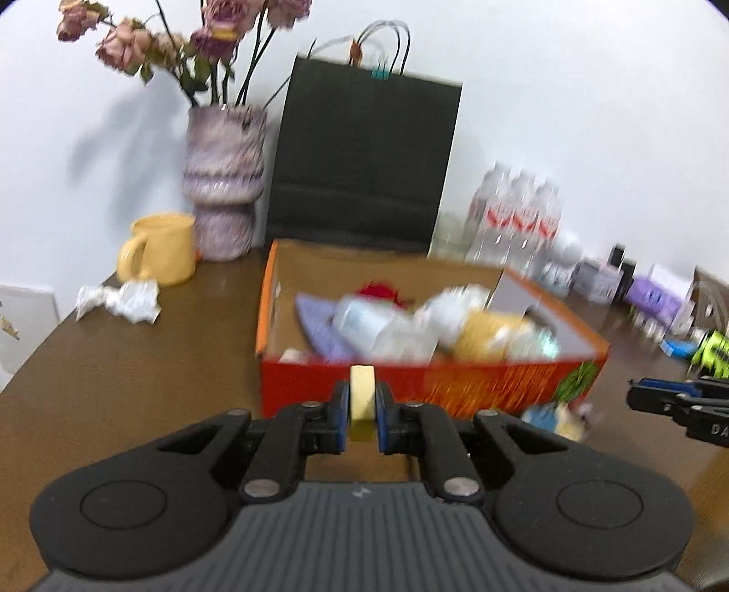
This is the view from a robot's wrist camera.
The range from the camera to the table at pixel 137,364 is 0.26 m.
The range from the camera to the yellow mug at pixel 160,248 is 0.38 m.
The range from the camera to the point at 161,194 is 0.54 m.
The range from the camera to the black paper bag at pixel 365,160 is 0.47 m.
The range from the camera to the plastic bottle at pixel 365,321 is 0.30 m.
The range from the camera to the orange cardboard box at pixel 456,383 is 0.24 m.
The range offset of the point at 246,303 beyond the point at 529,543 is 0.36 m.
